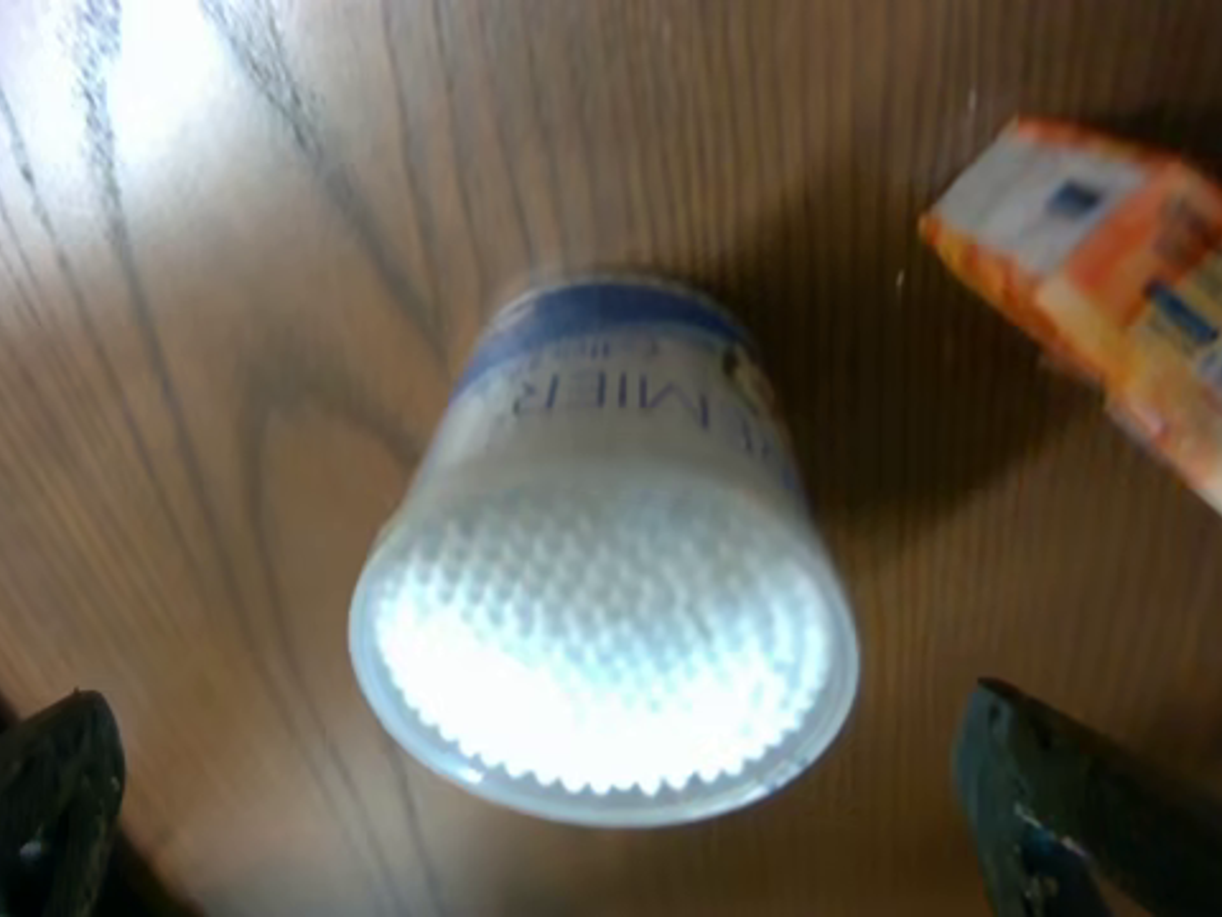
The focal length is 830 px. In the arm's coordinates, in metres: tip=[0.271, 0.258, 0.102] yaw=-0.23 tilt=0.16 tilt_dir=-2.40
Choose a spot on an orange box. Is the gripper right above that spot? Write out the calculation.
Orange box: at (1159, 289)
Going straight down, the gripper lands at: (543, 569)
Error right in the picture ≈ 0.085 m
Error up in the picture ≈ 0.038 m
Picture right, in the arm's axes = (cos(yaw), sin(yaw)) = (cos(-0.23), sin(-0.23)) = (0.974, -0.228)
Picture up, in the arm's axes = (-sin(yaw), cos(yaw)) = (0.228, 0.974)
Move = error right * picture right + error up * picture up = 0.085 * (0.974, -0.228) + 0.038 * (0.228, 0.974) = (0.091, 0.018) m
New position = tip + move = (0.271, 0.258) + (0.091, 0.018) = (0.362, 0.276) m
Distance to move = sqrt(0.091^2 + 0.018^2) = 0.093 m
Lined up (within 0.02 m)? 0.093 >= 0.02, so no
